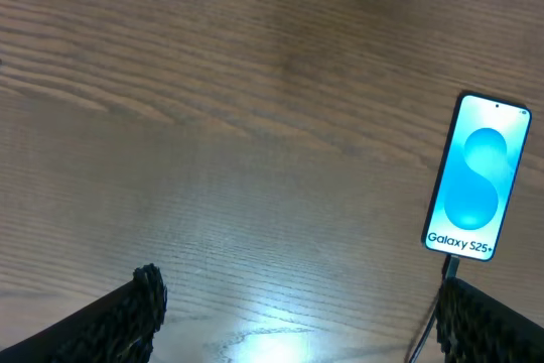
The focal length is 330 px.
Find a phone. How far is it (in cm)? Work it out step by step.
Position in the image: (492, 120)
Edges: (456, 254), (497, 98)
Apparent size = sqrt((497 - 456)^2 + (254 - 98)^2) = 161 px
Physical size: about 15.8 cm
Depth = focal length * physical size / apparent size = 330 * 15.8 / 161 = 32.4 cm
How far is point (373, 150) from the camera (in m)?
0.320
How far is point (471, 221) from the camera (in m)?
0.324
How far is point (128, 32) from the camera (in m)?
0.295
